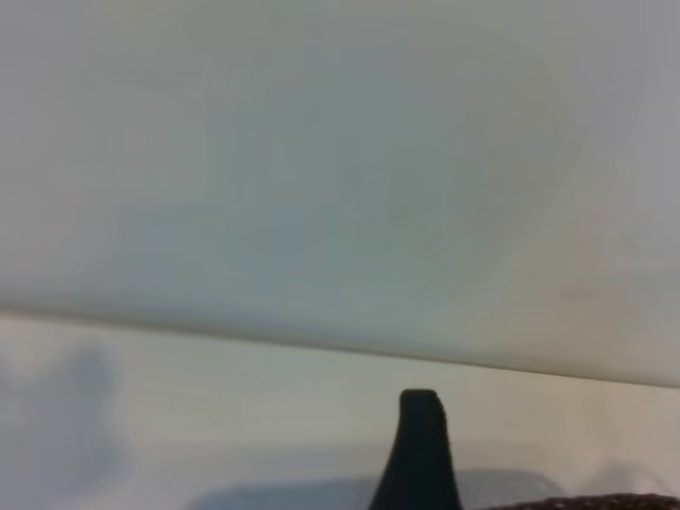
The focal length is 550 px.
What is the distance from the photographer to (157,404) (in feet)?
0.80

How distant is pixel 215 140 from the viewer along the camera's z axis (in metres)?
0.21

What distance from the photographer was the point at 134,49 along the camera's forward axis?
17.8 cm

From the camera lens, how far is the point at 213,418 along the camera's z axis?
0.25m

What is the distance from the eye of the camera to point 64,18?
17.0cm

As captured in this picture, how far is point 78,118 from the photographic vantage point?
0.20 m

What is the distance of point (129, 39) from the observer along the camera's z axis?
17.6 cm
